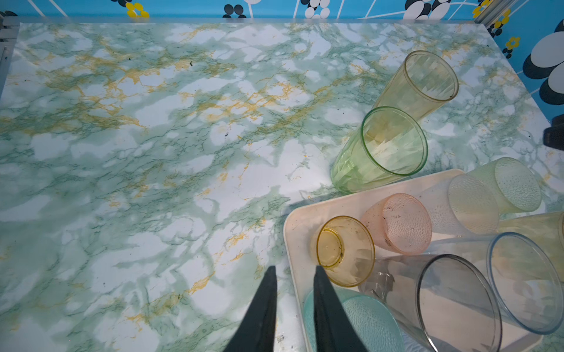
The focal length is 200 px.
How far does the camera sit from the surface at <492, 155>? 43.2 centimetres
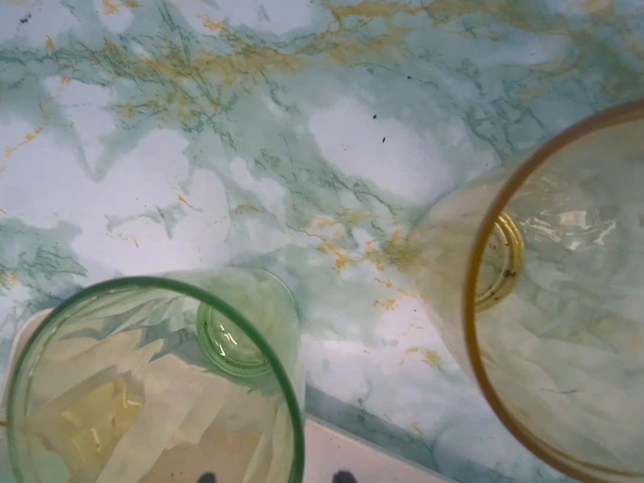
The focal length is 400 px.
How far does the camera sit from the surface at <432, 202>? 23.4 centimetres
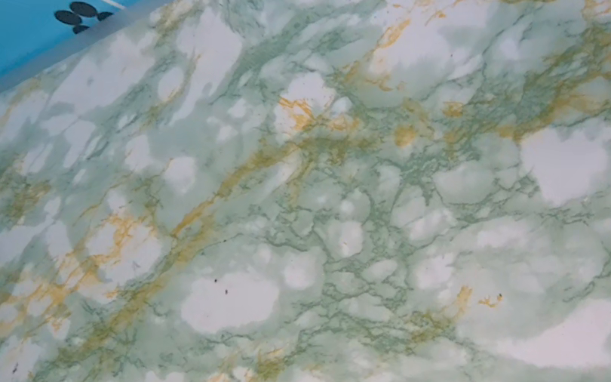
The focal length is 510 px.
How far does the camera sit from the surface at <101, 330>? 45.8 centimetres
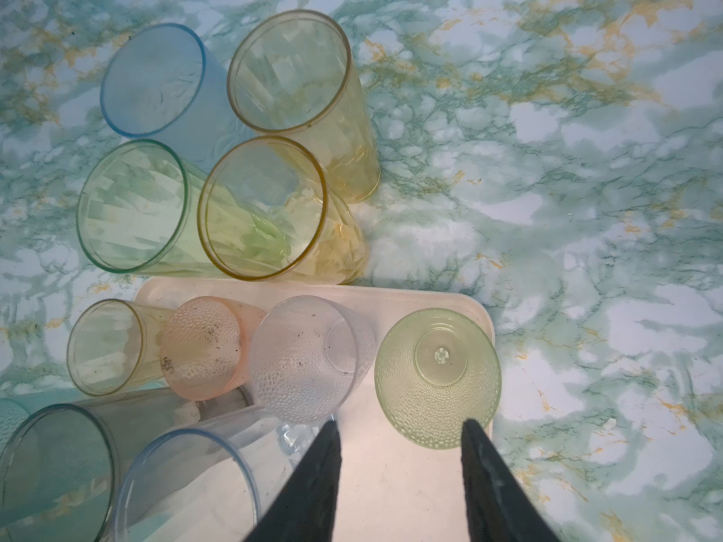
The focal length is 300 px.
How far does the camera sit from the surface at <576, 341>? 24.6 centimetres
